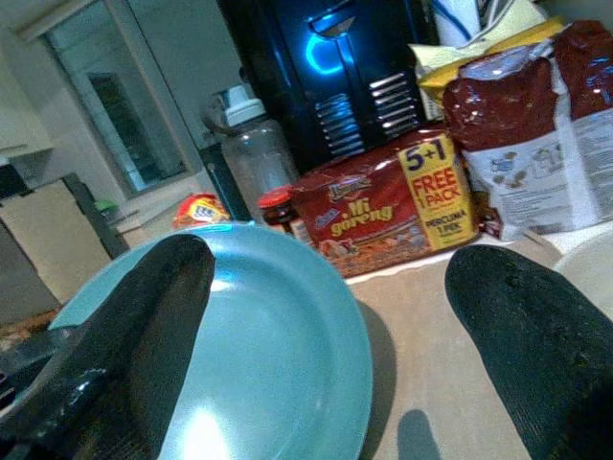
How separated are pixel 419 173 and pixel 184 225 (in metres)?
0.276

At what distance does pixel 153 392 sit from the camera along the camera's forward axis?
0.220 feet

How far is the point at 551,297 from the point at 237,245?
24.7 cm

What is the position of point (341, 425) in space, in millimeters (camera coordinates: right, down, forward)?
(19, 110, 214)

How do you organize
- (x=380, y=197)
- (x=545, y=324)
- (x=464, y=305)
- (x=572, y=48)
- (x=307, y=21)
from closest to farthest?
(x=545, y=324)
(x=464, y=305)
(x=572, y=48)
(x=380, y=197)
(x=307, y=21)

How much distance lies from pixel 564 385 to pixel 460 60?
1.541 feet

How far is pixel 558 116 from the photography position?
1.031ft

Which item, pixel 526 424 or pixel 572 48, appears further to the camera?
pixel 572 48

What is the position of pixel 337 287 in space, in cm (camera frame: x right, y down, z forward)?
(2.0, 4.2, 26.0)

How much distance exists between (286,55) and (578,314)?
521mm

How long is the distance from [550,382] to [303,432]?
0.185 meters

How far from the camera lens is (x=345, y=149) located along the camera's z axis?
0.565m

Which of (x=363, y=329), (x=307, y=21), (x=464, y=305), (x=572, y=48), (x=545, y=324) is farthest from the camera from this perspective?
(x=307, y=21)

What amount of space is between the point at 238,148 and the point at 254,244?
0.260 m

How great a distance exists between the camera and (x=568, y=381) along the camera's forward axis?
0.202 ft

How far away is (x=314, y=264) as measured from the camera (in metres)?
0.275

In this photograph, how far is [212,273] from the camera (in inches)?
4.10

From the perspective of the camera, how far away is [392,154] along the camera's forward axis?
37.9 centimetres

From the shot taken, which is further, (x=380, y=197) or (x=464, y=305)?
(x=380, y=197)

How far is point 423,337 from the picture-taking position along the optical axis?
0.290 metres

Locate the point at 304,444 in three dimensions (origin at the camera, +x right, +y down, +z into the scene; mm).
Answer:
(-2, 122, 216)

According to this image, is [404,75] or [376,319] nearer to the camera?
[376,319]

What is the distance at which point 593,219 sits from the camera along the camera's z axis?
1.077 feet
